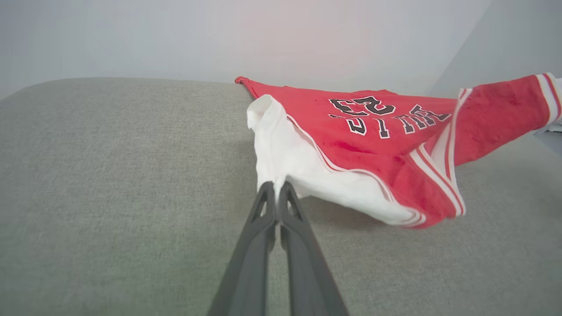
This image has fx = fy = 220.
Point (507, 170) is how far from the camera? Along the camera's viewing axis, point (507, 170) is 11.7 inches out.
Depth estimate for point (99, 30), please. The distance between the lens and point (99, 30) is 15.9 inches.
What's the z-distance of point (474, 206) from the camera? Point (474, 206) is at a depth of 9.5 inches.
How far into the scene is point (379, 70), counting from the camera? Judging by eye, point (379, 70) is 23.8 inches from the camera.
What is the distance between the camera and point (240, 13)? The distance between the lens and point (240, 13) is 17.2 inches.
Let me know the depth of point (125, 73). Point (125, 73) is at a depth of 18.5 inches.
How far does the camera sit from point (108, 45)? Point (108, 45) is at a depth of 16.8 inches.
